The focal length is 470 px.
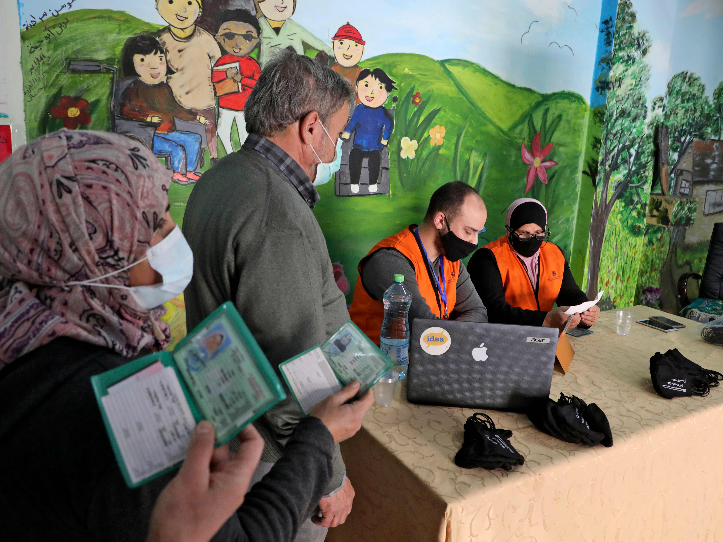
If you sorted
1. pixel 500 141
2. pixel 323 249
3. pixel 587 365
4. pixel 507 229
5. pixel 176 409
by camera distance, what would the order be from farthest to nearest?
pixel 500 141 → pixel 507 229 → pixel 587 365 → pixel 323 249 → pixel 176 409

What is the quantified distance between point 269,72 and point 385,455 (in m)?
1.11

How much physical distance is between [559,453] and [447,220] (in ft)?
4.04

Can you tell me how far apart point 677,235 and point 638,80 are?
4.89 ft

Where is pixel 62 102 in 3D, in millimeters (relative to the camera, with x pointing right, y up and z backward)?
(-1359, 765, -2100)

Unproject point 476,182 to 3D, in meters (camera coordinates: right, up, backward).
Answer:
(0.85, 0.66, -3.49)

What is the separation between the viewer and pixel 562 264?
9.28 feet

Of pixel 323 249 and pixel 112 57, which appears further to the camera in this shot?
pixel 112 57

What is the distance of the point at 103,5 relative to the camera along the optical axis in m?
2.10

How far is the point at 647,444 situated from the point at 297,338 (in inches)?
44.6

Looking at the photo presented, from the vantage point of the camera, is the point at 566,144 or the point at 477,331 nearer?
the point at 477,331

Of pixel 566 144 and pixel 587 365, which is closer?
pixel 587 365

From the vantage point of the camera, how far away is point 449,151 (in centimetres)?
332

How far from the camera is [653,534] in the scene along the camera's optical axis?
1.56m

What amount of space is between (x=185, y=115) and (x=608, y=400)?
7.47ft

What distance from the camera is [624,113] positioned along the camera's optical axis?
388 cm

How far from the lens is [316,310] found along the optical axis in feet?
3.68

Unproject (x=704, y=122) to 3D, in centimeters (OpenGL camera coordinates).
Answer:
(306, 132, -423)

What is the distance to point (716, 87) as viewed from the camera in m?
4.20

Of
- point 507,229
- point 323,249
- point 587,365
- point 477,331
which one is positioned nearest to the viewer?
point 323,249

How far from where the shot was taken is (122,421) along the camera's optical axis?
62 centimetres

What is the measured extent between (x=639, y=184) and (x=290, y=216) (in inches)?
158

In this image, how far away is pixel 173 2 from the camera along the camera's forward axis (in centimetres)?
224
